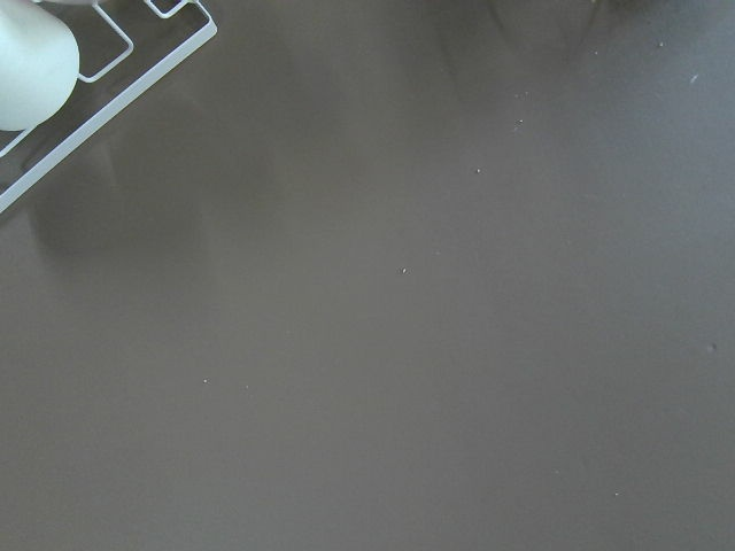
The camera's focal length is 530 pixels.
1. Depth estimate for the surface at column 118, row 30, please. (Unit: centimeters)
36.8 centimeters.
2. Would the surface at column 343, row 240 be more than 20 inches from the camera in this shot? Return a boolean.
False
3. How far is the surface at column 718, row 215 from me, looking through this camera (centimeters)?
38.4 centimeters.
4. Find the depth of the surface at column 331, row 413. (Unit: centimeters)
37.6 centimeters.
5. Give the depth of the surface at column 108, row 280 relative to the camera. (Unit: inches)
15.3 inches.
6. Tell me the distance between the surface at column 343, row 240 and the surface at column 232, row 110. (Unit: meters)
0.128 meters.
